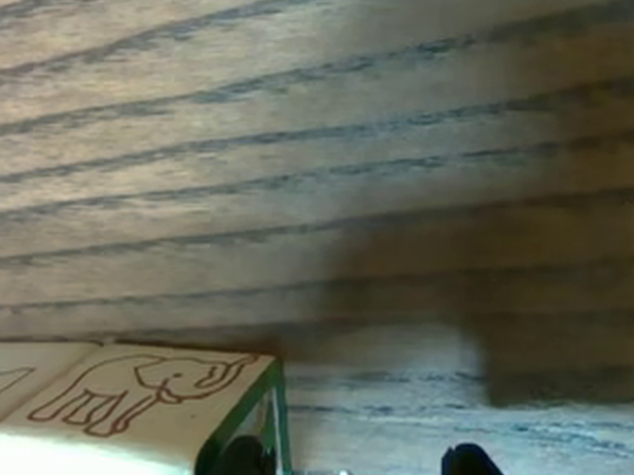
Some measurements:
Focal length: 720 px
For this image, determine the depth of the spot at <615, 5>. Report lengths in centimeters. Just the number.
8.6
The spot at <263, 423> is how far from the camera (centimeters)? Just the number.
10.9
The spot at <20, 314> is how far from the spot at <67, 87> (centimeters)? Just the number.
4.2
At what distance from the camera does the spot at <199, 454> appear (centimeters)? Just the number.
9.2
What is the true 3D distance from the spot at <186, 222> to the spot at <199, 454> (centimeters)? Just the number.
3.8
For this image, is the spot at <47, 197> less than 5 cm away from the camera?
nope
Kindly provide the distance between the spot at <263, 423> and the spot at <615, 5>. Report lengths in centimeters. Just the number.
7.6
